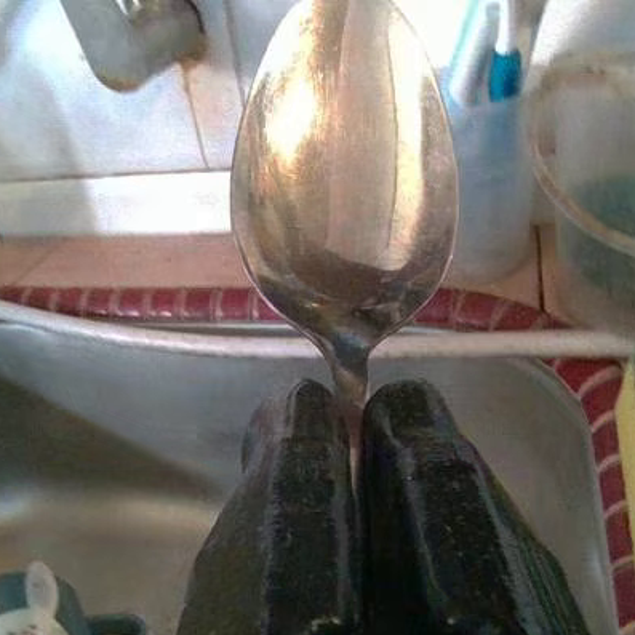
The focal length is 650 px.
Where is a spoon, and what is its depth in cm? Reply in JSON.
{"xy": [343, 175], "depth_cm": 11.4}
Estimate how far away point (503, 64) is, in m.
0.23
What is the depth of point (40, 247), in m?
0.40
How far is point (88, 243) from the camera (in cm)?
39.0
